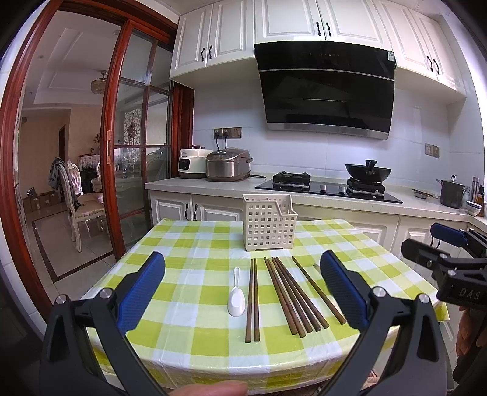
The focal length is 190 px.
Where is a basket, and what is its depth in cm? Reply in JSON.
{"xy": [269, 221], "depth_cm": 50.1}
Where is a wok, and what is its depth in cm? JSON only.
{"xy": [367, 174], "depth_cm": 83.9}
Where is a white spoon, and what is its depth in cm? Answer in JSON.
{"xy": [236, 297], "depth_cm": 30.8}
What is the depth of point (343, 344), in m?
0.198
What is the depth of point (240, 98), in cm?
139.9
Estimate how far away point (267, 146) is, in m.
1.413
